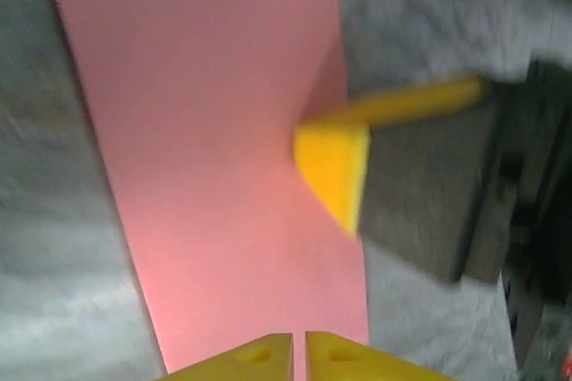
Which direction and how far sideways to align the fingertips with the pink sheet near (199, 7)? Round it.

Around 3 centimetres left.

Give the up/down error between the gripper's forward axis and the pink sheet near (199, 7), measured in the wrist camera view. Round it.

6 centimetres up.

At what distance from the camera does the pink sheet near (199, 7) appear? Round it.

13 centimetres from the camera.

